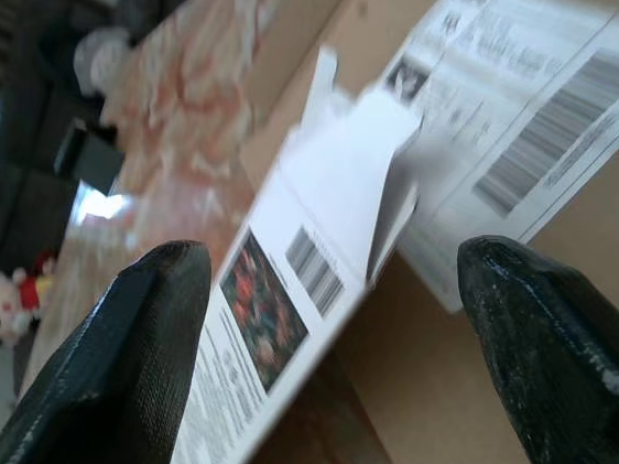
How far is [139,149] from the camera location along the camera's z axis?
1.676ft

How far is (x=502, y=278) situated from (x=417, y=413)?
0.078 metres

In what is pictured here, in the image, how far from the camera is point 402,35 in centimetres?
19.3

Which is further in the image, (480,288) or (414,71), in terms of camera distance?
(414,71)

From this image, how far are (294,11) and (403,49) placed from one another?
0.127m

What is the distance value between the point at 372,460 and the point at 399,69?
153 millimetres

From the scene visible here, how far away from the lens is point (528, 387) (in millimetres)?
74

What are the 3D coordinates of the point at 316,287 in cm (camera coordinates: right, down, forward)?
(0.2, 1.6, 13.2)

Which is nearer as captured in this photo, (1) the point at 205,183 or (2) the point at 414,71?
(2) the point at 414,71

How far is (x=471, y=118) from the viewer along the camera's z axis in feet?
0.505

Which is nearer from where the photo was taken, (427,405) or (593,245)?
(593,245)

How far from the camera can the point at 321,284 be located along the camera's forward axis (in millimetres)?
130

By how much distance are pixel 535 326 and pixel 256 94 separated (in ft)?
0.882

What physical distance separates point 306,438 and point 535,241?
0.398 feet

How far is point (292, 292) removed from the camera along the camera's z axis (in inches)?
5.57

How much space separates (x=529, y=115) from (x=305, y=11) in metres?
0.181

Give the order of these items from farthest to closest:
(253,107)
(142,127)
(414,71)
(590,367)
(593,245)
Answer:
1. (142,127)
2. (253,107)
3. (414,71)
4. (593,245)
5. (590,367)

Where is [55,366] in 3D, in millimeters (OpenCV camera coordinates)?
(-34, 18, 60)

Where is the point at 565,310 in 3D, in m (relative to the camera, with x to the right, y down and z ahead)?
(0.038, 0.012, 0.067)

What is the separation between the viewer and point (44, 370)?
0.061 m

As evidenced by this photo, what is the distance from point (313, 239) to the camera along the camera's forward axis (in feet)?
0.451

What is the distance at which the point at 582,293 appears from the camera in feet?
0.228

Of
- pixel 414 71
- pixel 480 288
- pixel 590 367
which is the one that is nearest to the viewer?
pixel 590 367
